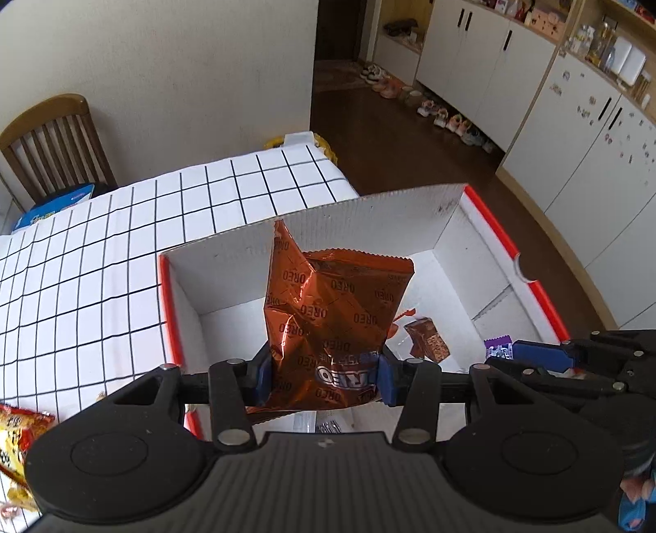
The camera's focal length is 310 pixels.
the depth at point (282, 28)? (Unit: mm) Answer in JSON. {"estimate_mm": 765}
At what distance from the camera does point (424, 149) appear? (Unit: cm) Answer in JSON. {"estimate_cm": 173.0}
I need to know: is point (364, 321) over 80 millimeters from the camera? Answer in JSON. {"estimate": true}
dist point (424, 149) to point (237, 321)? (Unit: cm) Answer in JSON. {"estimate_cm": 180.2}
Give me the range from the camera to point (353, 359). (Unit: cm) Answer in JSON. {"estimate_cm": 12.6}
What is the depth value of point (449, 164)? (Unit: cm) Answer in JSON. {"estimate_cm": 167.9}
